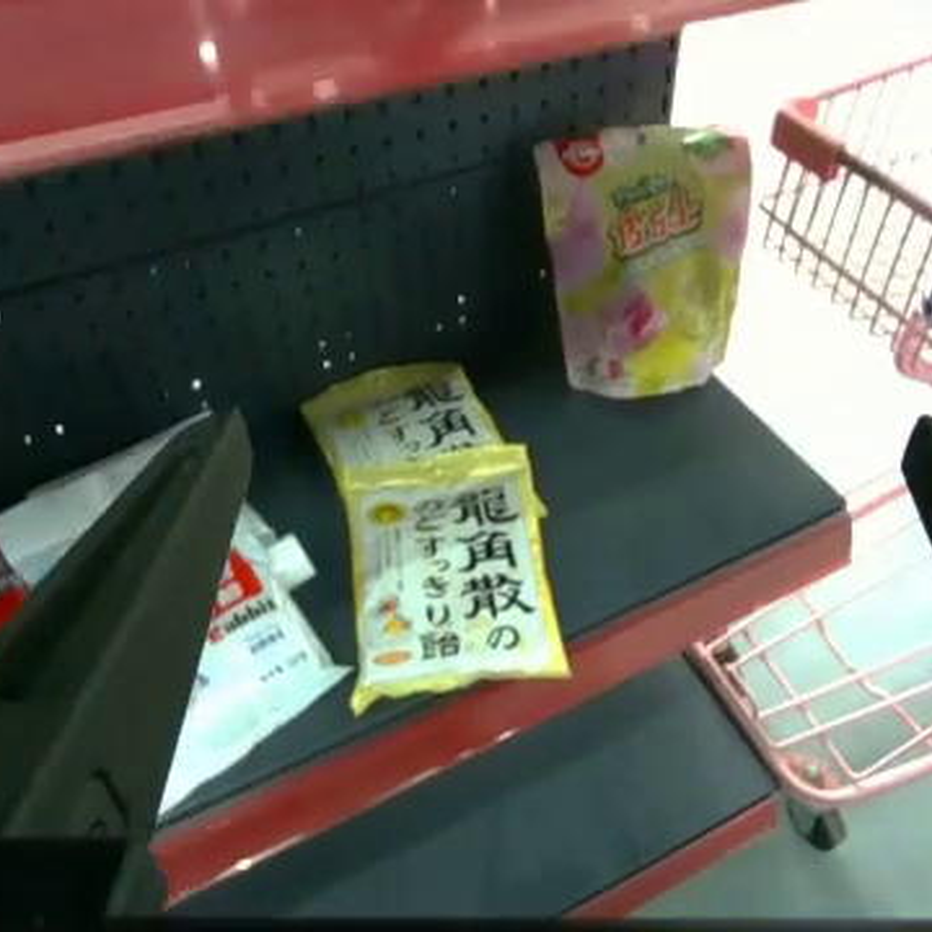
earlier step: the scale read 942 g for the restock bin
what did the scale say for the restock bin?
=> 942 g
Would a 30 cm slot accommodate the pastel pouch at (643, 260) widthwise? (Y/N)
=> Y
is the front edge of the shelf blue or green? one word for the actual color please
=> red
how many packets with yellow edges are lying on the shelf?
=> there are two of them.
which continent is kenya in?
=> kenya is in africa.
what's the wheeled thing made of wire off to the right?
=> it's a shopping cart.
